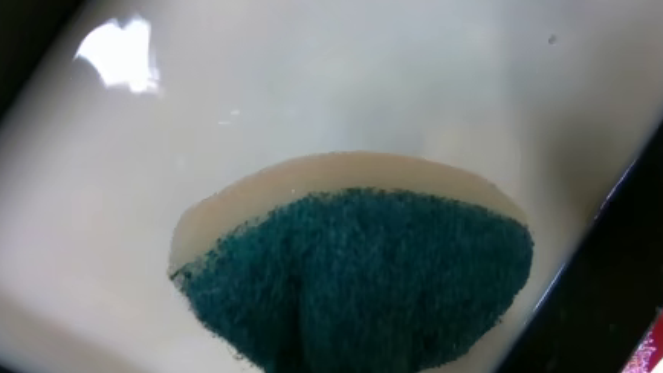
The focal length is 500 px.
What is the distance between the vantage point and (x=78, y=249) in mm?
149

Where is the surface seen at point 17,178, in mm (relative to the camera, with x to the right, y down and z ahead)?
(-88, -2, 144)

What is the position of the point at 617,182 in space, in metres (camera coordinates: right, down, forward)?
(0.101, -0.001, 0.167)

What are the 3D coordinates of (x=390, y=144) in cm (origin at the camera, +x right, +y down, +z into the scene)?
(1.9, -1.3, 15.8)

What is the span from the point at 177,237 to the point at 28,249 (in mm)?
41

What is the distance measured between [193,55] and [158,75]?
0.038ft

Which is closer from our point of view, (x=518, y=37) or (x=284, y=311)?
(x=284, y=311)

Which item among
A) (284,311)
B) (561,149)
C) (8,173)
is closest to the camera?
(284,311)

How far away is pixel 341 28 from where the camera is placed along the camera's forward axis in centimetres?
15.3

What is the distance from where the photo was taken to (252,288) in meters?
0.081

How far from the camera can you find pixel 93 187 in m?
0.148

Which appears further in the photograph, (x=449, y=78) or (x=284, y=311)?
(x=449, y=78)

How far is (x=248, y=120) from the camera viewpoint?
0.152m

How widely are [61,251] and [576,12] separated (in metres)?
0.177

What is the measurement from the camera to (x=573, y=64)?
16.2 cm

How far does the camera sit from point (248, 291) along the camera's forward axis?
8.1 cm

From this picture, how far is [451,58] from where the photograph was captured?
0.158 m

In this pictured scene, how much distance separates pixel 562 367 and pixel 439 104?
0.091 m

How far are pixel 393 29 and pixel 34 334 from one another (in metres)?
0.141

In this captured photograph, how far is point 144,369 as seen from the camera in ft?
0.507

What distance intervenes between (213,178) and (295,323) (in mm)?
79

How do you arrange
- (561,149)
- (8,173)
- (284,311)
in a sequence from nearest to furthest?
1. (284,311)
2. (8,173)
3. (561,149)

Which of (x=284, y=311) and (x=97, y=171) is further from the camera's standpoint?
(x=97, y=171)
